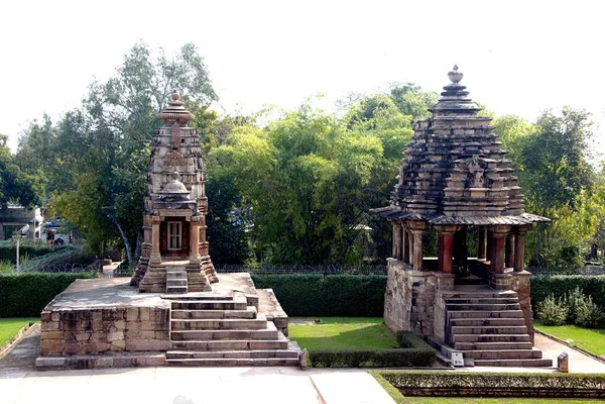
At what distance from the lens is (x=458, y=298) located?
21.4 metres

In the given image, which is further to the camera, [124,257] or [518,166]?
[124,257]

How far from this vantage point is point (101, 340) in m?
18.4

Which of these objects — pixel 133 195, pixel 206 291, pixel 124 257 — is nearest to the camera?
pixel 206 291

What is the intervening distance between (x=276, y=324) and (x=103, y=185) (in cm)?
1625

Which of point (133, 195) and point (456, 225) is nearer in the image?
point (456, 225)

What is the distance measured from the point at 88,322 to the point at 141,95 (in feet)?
63.4

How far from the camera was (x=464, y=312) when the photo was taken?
20969 mm

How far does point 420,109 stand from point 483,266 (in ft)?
68.3

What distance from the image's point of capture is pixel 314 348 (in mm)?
21047

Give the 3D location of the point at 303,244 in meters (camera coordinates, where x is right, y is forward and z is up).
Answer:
(0.02, 31.64, -1.79)

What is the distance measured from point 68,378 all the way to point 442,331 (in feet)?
33.1

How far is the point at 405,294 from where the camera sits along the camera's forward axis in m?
23.2

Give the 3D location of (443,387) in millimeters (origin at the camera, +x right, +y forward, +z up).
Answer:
(3231, 17422, -4250)

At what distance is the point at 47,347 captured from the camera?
1811 centimetres

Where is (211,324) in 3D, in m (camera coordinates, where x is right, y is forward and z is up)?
(-2.30, 19.08, -3.08)

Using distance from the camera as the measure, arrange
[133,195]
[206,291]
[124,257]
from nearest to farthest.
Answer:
[206,291]
[133,195]
[124,257]

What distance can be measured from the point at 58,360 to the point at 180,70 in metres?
21.3

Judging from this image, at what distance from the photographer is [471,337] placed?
66.6 ft

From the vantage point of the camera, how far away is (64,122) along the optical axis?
35.3m

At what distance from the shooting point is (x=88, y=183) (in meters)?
34.5

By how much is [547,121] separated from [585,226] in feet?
16.9

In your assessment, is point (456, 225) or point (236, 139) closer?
point (456, 225)
